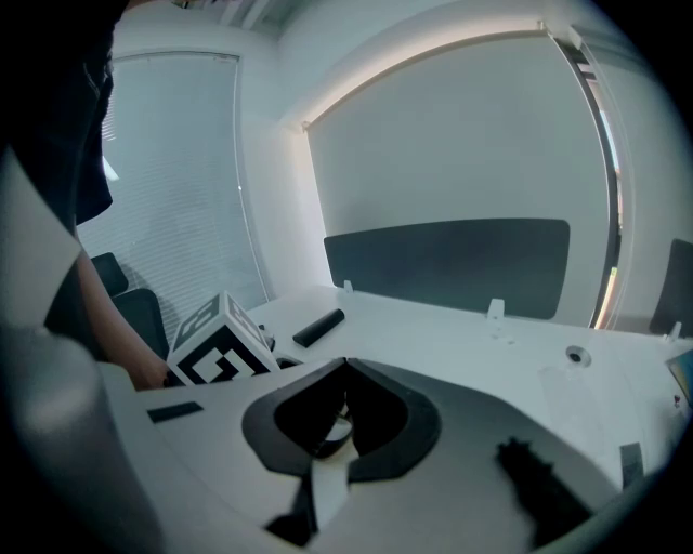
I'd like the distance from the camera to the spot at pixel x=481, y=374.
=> It's about 21.8 centimeters away.
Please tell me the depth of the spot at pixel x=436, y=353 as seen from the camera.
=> 29.9 centimeters, roughly.
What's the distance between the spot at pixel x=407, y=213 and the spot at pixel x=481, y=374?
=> Just about 56.5 centimeters.
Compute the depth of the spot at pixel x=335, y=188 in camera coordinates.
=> I'd say 78.9 centimeters.
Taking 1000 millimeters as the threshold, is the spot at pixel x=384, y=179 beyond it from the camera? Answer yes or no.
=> no
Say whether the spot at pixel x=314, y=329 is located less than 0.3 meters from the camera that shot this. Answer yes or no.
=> no
